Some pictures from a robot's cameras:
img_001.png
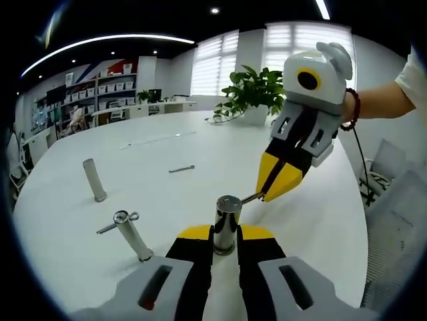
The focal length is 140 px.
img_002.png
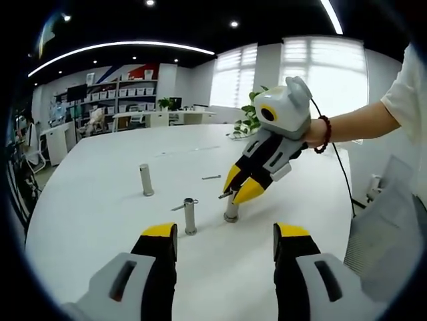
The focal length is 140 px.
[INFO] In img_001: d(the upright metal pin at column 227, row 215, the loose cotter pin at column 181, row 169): 18.8 cm
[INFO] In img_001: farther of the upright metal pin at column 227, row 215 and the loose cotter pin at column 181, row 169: the loose cotter pin
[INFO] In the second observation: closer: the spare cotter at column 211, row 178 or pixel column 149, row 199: pixel column 149, row 199
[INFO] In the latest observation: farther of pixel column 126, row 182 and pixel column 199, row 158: pixel column 199, row 158
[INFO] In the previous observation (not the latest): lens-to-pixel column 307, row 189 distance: 23.8 cm
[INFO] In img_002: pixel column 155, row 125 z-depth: 261.9 cm
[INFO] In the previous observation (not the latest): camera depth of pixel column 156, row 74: 406.1 cm
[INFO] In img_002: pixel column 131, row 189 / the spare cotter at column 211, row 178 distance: 20.3 cm
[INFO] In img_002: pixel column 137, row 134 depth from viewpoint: 72.5 cm
